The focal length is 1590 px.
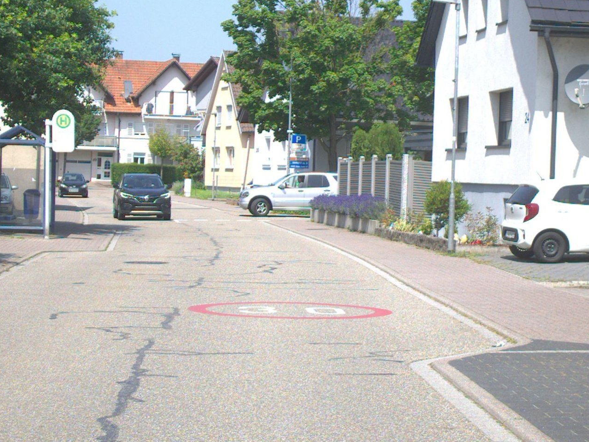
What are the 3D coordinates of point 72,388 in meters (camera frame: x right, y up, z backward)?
(-1.62, -1.21, -11.59)

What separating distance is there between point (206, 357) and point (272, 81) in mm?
56908

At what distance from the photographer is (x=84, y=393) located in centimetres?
1130

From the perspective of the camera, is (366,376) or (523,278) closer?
(366,376)

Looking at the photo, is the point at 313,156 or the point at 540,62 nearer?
the point at 540,62

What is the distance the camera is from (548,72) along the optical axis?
104 ft

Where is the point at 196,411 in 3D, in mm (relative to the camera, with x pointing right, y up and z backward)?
(-648, -1255, -10561)

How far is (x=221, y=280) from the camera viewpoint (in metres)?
23.7

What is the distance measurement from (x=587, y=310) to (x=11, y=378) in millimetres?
8983

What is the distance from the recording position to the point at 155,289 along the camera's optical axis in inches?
851

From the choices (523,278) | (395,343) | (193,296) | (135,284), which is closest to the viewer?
(395,343)

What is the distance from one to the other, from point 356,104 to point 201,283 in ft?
139

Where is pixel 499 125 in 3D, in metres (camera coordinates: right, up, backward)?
(4.51, 2.08, -35.10)

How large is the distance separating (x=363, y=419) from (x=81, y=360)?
368cm

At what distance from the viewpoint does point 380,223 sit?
139ft

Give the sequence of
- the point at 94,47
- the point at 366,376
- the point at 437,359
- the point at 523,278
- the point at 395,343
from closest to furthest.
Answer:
the point at 366,376 → the point at 437,359 → the point at 395,343 → the point at 523,278 → the point at 94,47

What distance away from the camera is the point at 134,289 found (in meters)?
21.5

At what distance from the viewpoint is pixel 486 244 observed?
31602 millimetres

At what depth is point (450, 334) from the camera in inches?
643

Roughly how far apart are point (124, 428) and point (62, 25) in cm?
3123

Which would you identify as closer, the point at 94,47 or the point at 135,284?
the point at 135,284

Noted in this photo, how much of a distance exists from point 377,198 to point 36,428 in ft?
108

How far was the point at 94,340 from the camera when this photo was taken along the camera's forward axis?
15.0m
